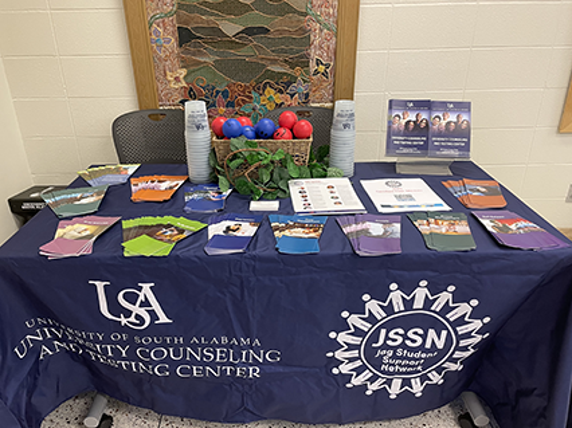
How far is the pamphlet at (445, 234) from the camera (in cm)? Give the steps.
Edges: (408, 217), (467, 217)
Real span ≈ 15.8 cm
Span in the image = 467 - 408 = 59 px
Focal length ≈ 400 px
Depth = focal length · real span / span in the image = 400 · 15.8 / 59 = 107.1 cm
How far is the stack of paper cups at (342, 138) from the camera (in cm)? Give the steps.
Edges: (347, 99), (343, 176)
Real span ≈ 27.5 cm
Span in the image = √((347 - 343)² + (176 - 99)²) = 77 px
Depth = focal length · real span / span in the image = 400 · 27.5 / 77 = 142.9 cm
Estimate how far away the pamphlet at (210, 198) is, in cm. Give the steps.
Edges: (184, 192), (231, 192)
Real span ≈ 15.1 cm
Span in the image = 231 - 184 = 47 px
Depth = focal length · real span / span in the image = 400 · 15.1 / 47 = 128.5 cm
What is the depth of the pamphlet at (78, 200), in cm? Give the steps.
Edges: (41, 196), (108, 187)
Real span ≈ 21.4 cm
Span in the image = √((108 - 41)² + (196 - 187)²) = 68 px
Depth = focal length · real span / span in the image = 400 · 21.4 / 68 = 125.9 cm
